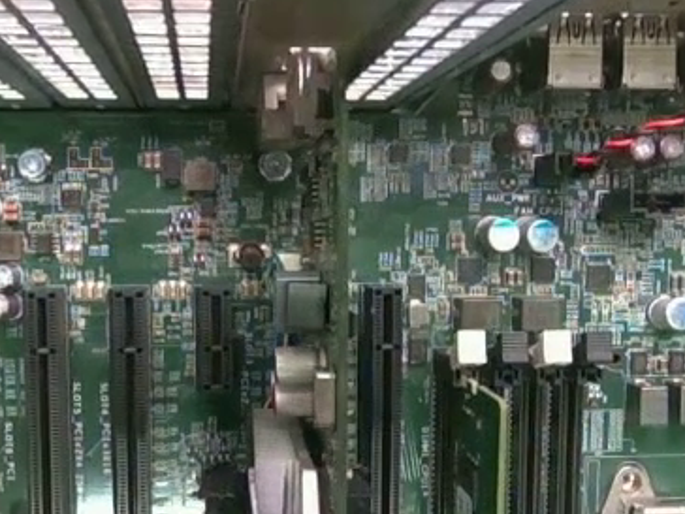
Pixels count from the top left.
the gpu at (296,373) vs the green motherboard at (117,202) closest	the gpu
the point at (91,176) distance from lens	173 mm
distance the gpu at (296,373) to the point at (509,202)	84 mm
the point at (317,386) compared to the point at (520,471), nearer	the point at (317,386)
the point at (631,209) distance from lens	187 mm
